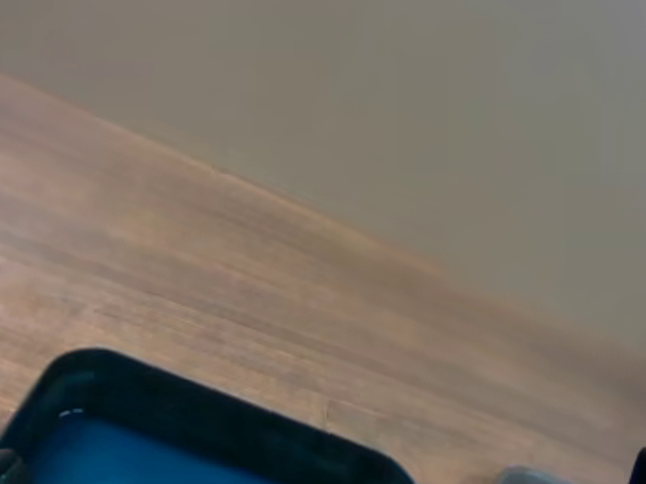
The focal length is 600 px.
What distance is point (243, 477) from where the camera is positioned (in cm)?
29.6

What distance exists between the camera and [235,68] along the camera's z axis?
0.56 meters

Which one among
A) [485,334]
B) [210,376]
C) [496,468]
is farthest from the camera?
[485,334]

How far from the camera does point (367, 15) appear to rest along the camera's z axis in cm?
53.6

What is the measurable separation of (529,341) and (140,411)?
42.8cm

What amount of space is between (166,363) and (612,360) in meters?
0.51

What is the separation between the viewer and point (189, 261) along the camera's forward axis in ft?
1.47

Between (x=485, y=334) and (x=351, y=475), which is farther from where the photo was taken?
(x=485, y=334)

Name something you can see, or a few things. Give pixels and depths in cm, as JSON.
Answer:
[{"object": "dark-blue tray", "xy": [219, 435], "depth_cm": 29.0}]

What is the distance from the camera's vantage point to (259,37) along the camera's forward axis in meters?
0.55

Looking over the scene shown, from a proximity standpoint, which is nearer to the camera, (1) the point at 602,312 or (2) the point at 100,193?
(2) the point at 100,193

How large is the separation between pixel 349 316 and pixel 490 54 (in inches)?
10.82

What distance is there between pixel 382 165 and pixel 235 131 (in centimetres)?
14.9

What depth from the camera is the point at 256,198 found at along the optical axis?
587 millimetres

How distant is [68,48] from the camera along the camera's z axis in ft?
1.83

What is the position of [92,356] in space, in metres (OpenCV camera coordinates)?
(-0.105, 0.052, 0.271)

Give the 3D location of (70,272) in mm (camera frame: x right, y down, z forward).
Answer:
(-160, 19, 380)

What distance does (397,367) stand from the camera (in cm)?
45.1
